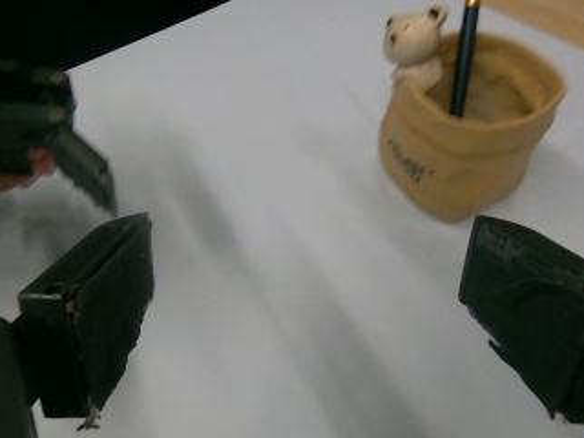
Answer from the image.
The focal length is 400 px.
the spot at <92, 73> camera range ... 0.397 m.
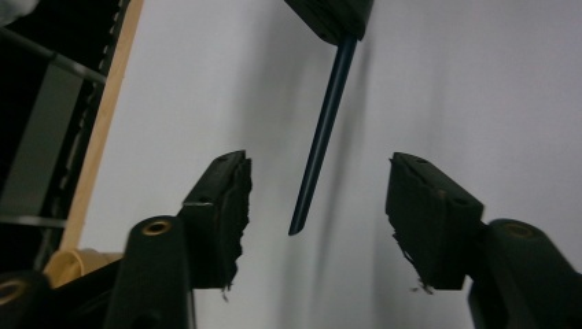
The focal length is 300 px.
the spot at <501, 15> camera range ... 0.166 m.
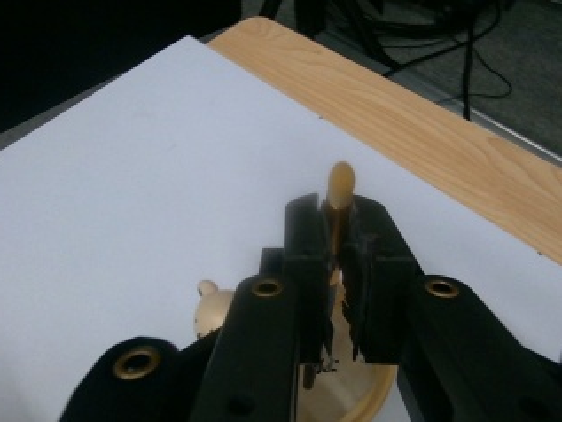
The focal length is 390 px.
the spot at <413, 328> camera range ... 0.068 m.
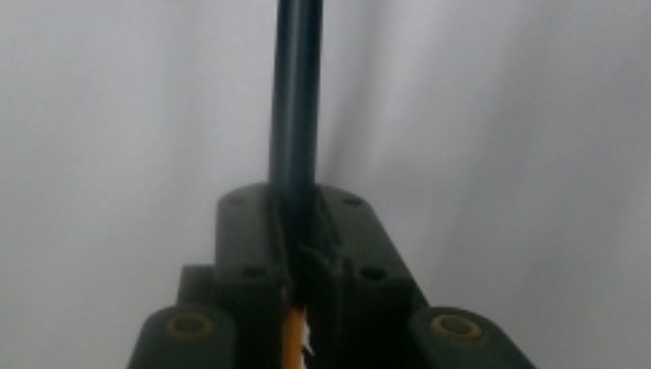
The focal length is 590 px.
the spot at <606, 144> camera range ... 0.150 m.
